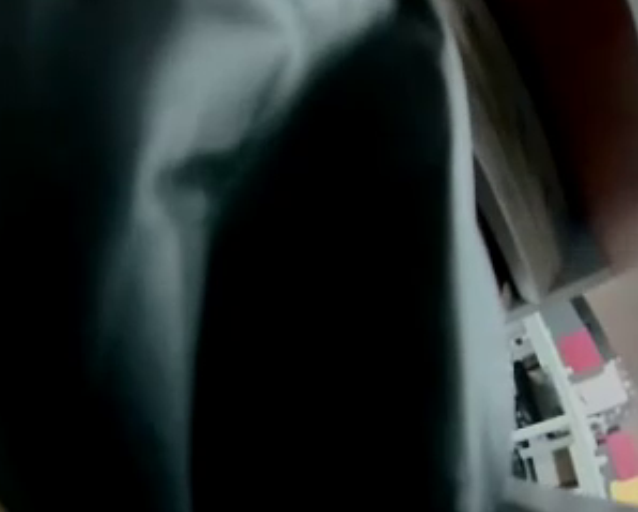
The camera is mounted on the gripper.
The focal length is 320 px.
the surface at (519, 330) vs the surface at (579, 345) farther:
the surface at (519, 330)
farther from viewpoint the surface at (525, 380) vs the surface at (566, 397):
the surface at (525, 380)
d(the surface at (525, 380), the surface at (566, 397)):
2 feet
